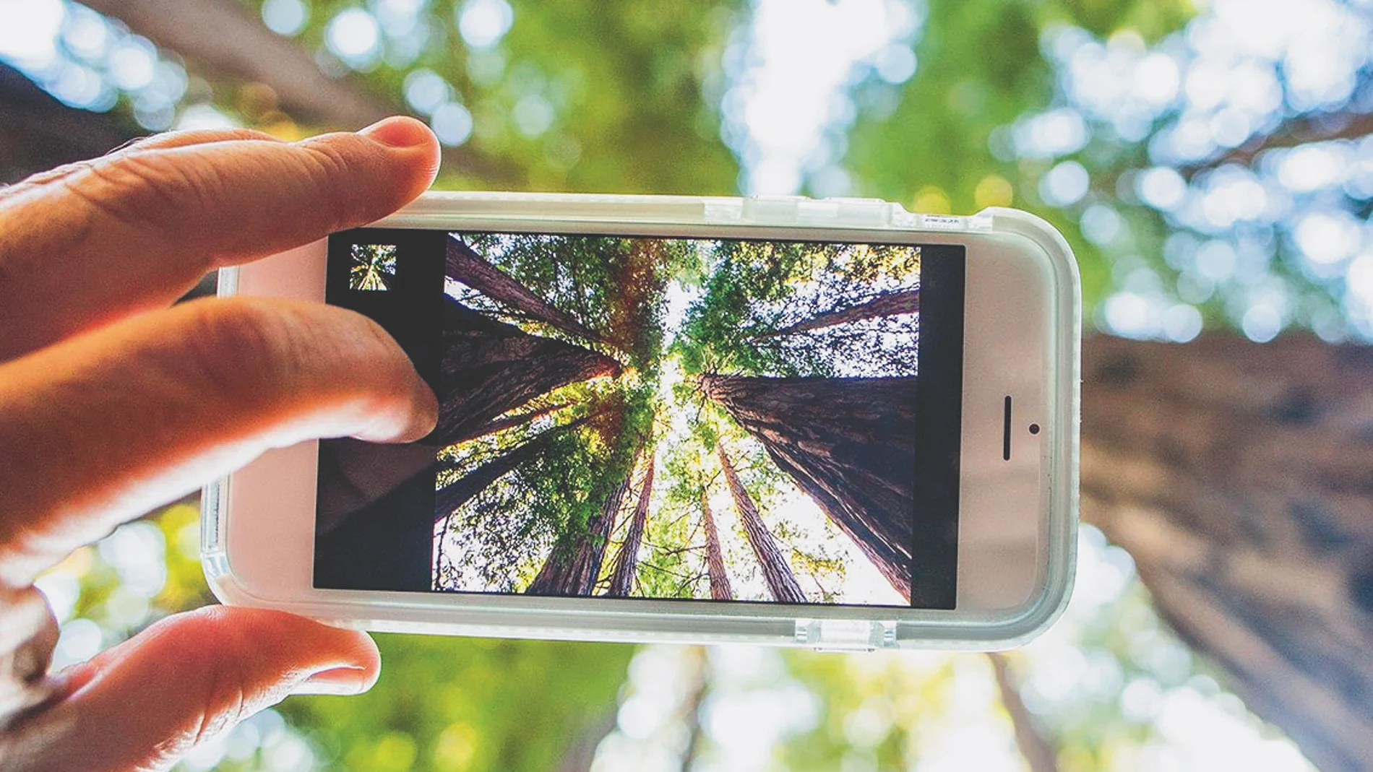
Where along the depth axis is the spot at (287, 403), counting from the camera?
83mm

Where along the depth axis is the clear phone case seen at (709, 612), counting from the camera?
128mm

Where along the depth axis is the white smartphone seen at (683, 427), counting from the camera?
128mm

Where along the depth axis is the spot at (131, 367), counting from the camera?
78mm

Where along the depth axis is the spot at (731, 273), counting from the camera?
129mm

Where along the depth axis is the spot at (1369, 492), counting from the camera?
168mm

